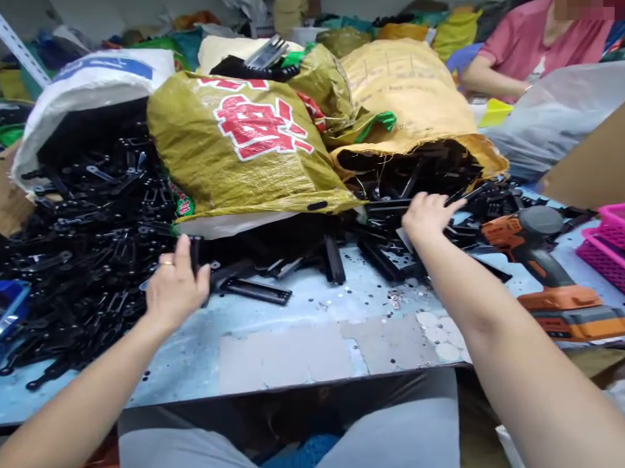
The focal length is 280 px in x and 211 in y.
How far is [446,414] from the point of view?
432 millimetres

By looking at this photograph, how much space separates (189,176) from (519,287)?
2.180ft

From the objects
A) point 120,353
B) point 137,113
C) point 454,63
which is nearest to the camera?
point 120,353

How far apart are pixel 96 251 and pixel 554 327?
780 millimetres

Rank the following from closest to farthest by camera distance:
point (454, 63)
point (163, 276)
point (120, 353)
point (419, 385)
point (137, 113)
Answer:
point (120, 353) → point (163, 276) → point (419, 385) → point (137, 113) → point (454, 63)

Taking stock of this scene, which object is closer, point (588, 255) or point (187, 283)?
point (187, 283)

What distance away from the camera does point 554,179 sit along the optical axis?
2.468 ft

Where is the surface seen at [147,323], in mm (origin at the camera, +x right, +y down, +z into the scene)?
(-203, 146, 311)

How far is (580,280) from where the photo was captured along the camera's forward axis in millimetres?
559

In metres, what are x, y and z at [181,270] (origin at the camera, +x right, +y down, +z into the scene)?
(-0.176, 0.064, 0.352)

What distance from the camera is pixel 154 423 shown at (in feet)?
1.30

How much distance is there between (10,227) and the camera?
0.60 m

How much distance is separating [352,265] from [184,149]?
0.42 meters

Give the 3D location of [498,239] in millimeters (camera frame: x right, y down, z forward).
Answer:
(299, 13, 469)

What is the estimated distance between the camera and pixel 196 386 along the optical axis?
36.6 centimetres

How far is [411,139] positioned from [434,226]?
10.77 inches

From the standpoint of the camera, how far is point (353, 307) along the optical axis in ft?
1.59

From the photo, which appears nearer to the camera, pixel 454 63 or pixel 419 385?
pixel 419 385

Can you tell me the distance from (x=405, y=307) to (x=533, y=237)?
0.24 meters

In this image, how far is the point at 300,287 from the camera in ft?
1.68

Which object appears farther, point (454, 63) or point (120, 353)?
point (454, 63)

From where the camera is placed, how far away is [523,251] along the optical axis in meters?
0.44

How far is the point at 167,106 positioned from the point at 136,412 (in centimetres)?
65.7
